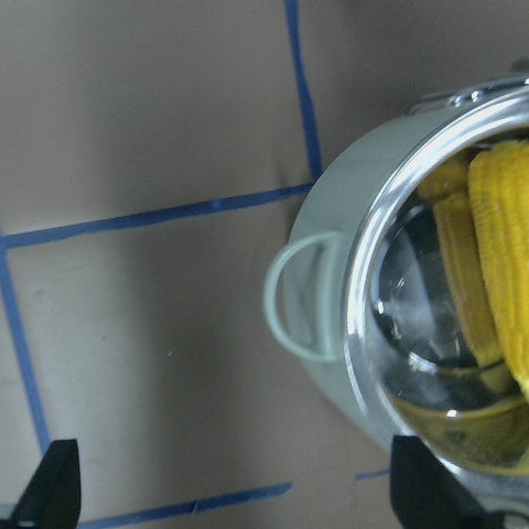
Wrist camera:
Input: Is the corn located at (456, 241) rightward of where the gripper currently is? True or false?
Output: true
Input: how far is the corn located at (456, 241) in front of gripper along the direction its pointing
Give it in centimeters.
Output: About 21.0 cm along the axis.
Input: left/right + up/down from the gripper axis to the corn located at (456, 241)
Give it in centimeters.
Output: Go 17.4 cm to the right and 5.2 cm up.
